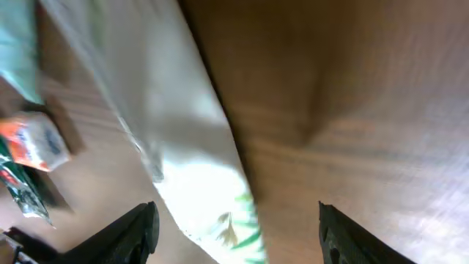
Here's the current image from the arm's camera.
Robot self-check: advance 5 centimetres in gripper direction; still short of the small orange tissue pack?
Yes

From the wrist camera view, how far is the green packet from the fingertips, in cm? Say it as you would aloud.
Thirty-seven centimetres

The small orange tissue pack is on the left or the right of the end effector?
Left

